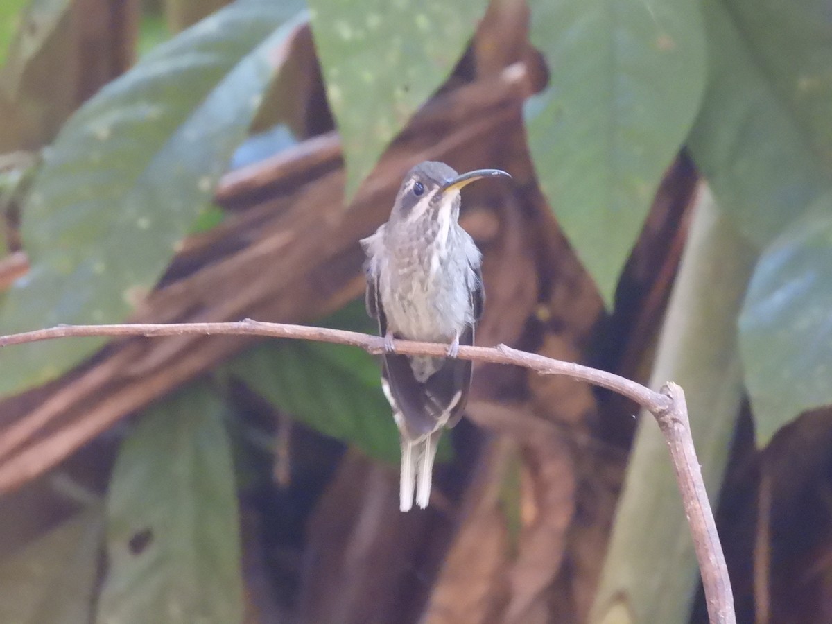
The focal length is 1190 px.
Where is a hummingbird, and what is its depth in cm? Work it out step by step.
Pixel: (426, 311)
Endpoints: (419, 503), (431, 161)
Span in the image = √((431 − 419)² + (503 − 161)²) = 342 px
Real span ≈ 10.5 cm
Depth = focal length × real span / span in the image = 1190 × 10.5 / 342 = 36.5 cm
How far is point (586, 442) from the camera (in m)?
0.409
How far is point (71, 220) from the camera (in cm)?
38.5
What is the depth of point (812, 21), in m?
0.363
